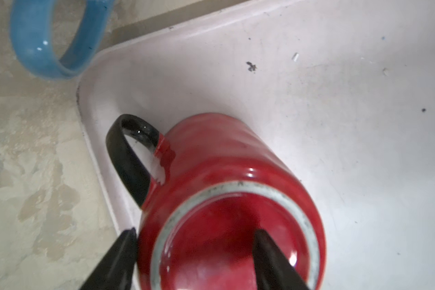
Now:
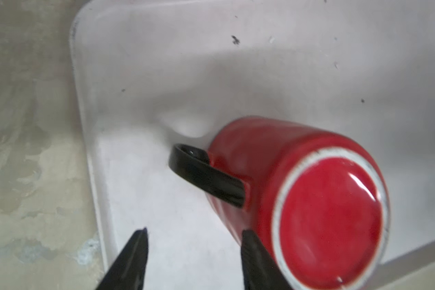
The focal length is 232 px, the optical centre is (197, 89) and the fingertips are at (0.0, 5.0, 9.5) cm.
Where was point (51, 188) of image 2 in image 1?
[87, 237]
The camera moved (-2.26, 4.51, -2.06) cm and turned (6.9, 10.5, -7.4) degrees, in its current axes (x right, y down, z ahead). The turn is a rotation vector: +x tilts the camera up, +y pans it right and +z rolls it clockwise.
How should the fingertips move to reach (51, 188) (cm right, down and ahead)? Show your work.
In image 1: (87, 237)
Lens distortion: small
Without the rotation = (87, 237) rotated by (-6.9, -10.5, 7.4) degrees = (-11, 281)
Shift in y = 281 - 188 = 93 px
Pixels from centre = 281 - 89 = 192 px
Depth = (focal length * move down - pixels from centre * move ahead) / shift = (232 * 4.51 - 192 * (-2.06)) / 93 = (1046.32 - (-395.52)) / 93 = 1441.84 / 93 = 15.5 cm
Right of the camera ≈ -9.7 cm
Down from the camera ≈ 6.3 cm
From the fingertips = (right, down, depth) - fingertips = (-9.7, 6.3, 15.5) - (0.0, 5.0, 9.5) = (-9.7, 1.3, 6.0) cm
Would closing now pinch that exact spot? no
